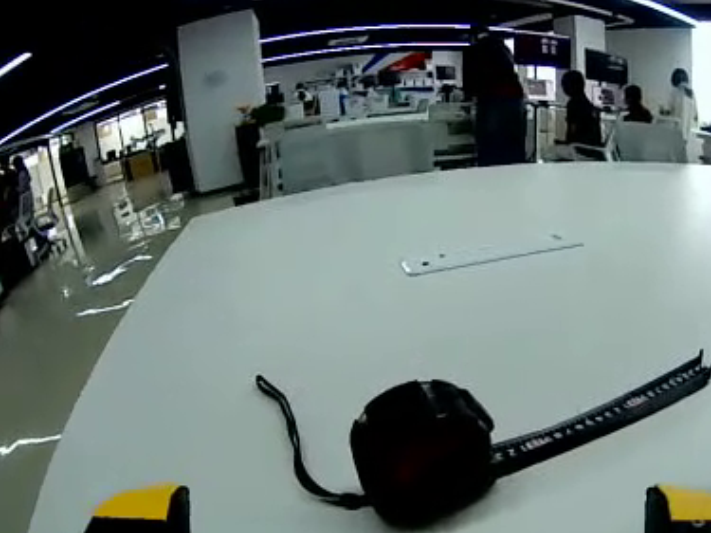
What depth would a depth sensor at the camera report for the power strip at pixel (488, 255)? Answer in a sentence. In camera coordinates, the power strip at pixel (488, 255) has a depth of 22.1 inches.
What depth would a depth sensor at the camera report for the case at pixel (423, 450)? Answer in a sentence. In camera coordinates, the case at pixel (423, 450) has a depth of 7.8 inches.
What depth would a depth sensor at the camera report for the surface at (129, 241)? Answer in a sentence. In camera coordinates, the surface at (129, 241) has a depth of 151.3 inches.
What depth would a depth sensor at the camera report for the surface at (143, 105)? Answer in a sentence. In camera coordinates, the surface at (143, 105) has a depth of 206.0 inches.
What depth would a depth sensor at the camera report for the surface at (571, 296)? Answer in a sentence. In camera coordinates, the surface at (571, 296) has a depth of 16.9 inches.
